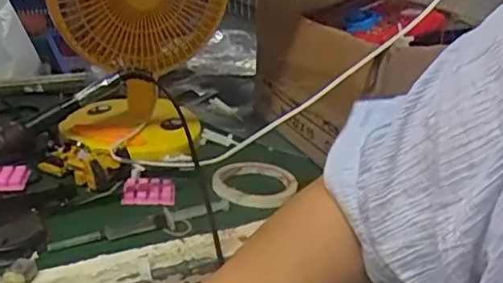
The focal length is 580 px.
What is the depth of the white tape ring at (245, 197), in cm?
69.0
